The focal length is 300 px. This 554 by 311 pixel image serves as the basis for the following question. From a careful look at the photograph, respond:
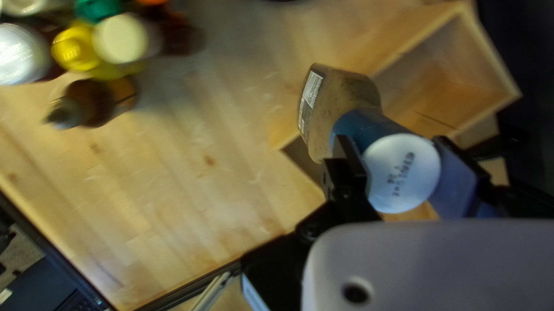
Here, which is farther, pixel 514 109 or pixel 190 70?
pixel 514 109

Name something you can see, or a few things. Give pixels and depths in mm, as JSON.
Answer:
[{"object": "bottle", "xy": [340, 95], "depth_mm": 214}]

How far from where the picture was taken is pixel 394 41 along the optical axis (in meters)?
0.380

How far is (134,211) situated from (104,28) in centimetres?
35.2

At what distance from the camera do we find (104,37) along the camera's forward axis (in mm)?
238

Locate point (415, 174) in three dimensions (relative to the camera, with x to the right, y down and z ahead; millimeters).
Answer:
(71, 12, 149)

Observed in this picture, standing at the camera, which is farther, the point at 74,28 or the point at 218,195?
the point at 218,195

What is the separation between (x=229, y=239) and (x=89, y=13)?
0.408 m

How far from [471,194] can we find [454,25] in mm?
309

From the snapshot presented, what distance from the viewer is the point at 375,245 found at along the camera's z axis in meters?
0.084

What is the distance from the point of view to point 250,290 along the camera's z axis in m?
0.099

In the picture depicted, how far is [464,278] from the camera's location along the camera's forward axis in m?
0.070

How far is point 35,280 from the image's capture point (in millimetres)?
774

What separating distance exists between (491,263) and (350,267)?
34mm

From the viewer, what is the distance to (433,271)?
0.073m

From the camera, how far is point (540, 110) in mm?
613

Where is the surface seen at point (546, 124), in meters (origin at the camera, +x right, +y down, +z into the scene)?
(0.558, -0.053, 0.611)

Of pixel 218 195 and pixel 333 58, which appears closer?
pixel 333 58
